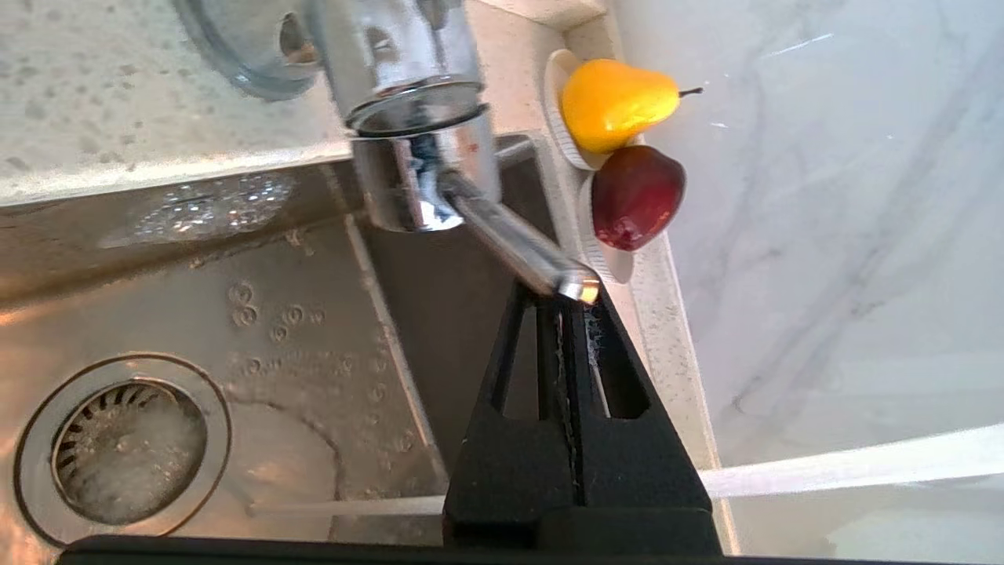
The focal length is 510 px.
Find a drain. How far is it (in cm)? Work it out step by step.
Pixel: (130, 442)
Opposite edges: (81, 406), (177, 496)
Apparent span = sqrt((177 - 81)^2 + (496 - 406)^2) = 132 px
True span: about 8.1 cm
Distance from the camera = focal length * true span / apparent span = 510 * 8.1 / 132 = 31.3 cm
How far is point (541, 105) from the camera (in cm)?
40.0
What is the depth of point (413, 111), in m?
0.14
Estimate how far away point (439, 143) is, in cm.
14.4
